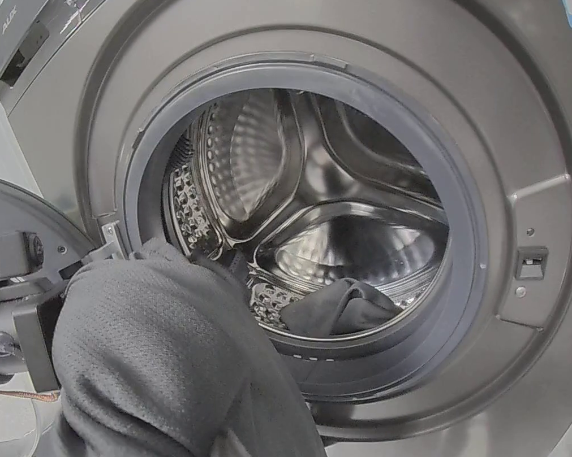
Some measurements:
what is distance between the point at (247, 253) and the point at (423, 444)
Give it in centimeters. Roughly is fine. 45
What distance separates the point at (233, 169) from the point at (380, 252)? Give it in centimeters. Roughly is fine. 31
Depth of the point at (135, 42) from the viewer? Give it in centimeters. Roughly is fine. 19
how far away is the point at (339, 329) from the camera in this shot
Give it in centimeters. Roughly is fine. 38
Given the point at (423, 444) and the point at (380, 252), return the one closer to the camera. point at (423, 444)
